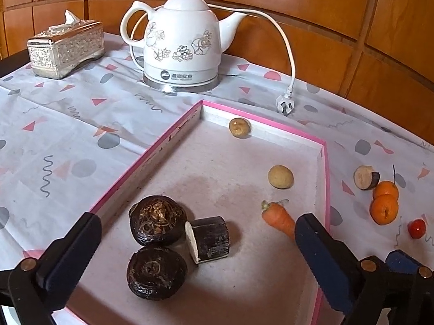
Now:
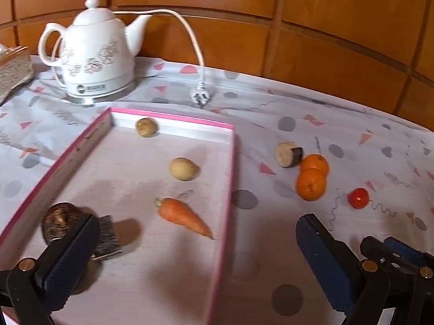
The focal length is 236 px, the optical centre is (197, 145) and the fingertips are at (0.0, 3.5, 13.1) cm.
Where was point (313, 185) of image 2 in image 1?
[389, 210]
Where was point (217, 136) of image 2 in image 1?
[306, 149]
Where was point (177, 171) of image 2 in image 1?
[277, 179]
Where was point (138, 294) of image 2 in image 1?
[236, 301]
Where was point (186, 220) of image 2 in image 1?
[289, 230]
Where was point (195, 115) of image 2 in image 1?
[288, 124]
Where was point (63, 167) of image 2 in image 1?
[154, 156]
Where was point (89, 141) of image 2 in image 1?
[180, 132]
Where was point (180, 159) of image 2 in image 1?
[281, 167]
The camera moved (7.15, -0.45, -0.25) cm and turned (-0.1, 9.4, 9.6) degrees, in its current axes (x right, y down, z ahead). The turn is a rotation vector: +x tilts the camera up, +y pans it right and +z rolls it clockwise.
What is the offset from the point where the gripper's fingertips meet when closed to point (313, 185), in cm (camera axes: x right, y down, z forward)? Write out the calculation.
Match in image 1: (389, 210)
Lens distortion: too large to triangulate
Estimated depth ≈ 24.2 cm
Right of the camera ≈ 13.3 cm
Down from the camera ≈ 4.6 cm
Offset = (right, down, depth) − fingertips = (13.3, 4.6, 24.2) − (0.0, 3.5, 13.1) = (13.3, 1.1, 11.1) cm
Would the fingertips close on that exact spot? no
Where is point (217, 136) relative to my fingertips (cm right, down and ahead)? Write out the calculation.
Match in image 1: (306, 149)
Lens distortion: too large to triangulate
Estimated depth ≈ 32.0 cm
Right of the camera = (x − centre x) × depth / focal length = (217 − 197) × 32.0 / 236 = 2.7 cm
Down from the camera = (y − centre y) × depth / focal length = (136 − 145) × 32.0 / 236 = -1.2 cm
Offset = (right, down, depth) − fingertips = (2.7, -1.2, 32.0) − (0.0, 3.5, 13.1) = (2.7, -4.7, 18.9) cm
Would the fingertips close on that exact spot? no
